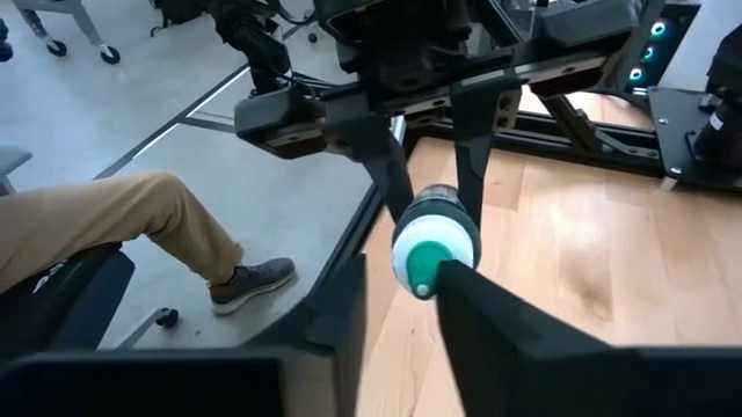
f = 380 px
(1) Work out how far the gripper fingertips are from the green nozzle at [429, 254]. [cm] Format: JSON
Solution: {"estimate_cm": 1.0}
